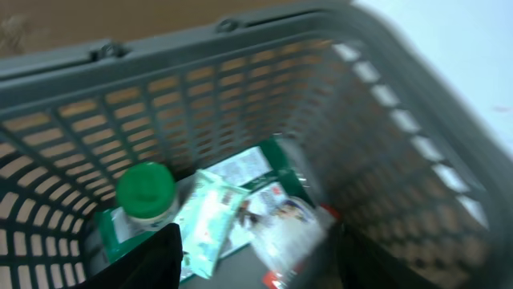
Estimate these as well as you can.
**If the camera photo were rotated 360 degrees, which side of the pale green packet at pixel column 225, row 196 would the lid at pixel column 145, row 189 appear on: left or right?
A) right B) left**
B)

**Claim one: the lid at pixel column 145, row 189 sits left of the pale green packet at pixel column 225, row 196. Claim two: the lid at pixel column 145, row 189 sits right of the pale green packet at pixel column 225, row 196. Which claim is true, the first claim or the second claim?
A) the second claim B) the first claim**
B)

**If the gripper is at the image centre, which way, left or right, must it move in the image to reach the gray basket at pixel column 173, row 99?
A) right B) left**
B)

